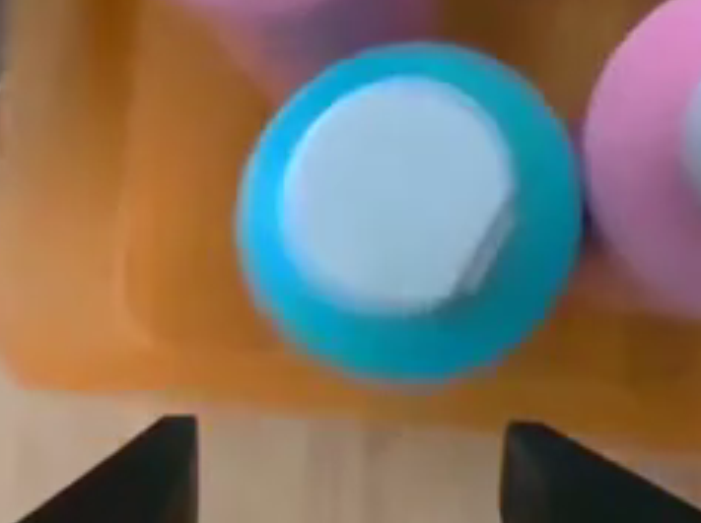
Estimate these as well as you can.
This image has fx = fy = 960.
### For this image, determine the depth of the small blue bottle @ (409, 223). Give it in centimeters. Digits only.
11.1

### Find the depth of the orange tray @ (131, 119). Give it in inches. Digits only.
11.4

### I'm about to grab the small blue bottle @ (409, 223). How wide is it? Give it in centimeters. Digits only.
5.0

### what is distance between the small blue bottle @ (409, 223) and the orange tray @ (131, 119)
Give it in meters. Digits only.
0.194

